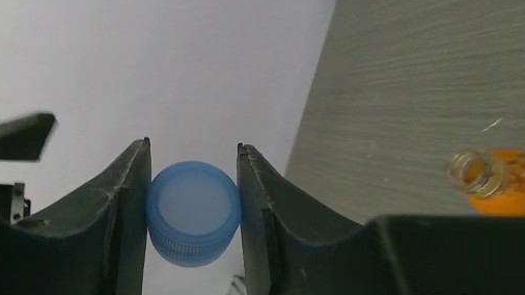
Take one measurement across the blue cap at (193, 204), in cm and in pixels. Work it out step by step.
True span ≈ 3.4 cm
Endpoints: (193, 161), (193, 267)
Span in pixels = 267 - 161 = 106 px
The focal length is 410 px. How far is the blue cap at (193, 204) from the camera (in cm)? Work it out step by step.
Depth = focal length * true span / span in pixels = 410 * 3.4 / 106 = 13.2 cm
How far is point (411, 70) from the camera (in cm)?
59.5
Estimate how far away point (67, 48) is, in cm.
79.7
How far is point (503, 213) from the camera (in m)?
0.326
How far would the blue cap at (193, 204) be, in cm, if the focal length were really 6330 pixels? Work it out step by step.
Depth = focal length * true span / span in pixels = 6330 * 3.4 / 106 = 203.0 cm
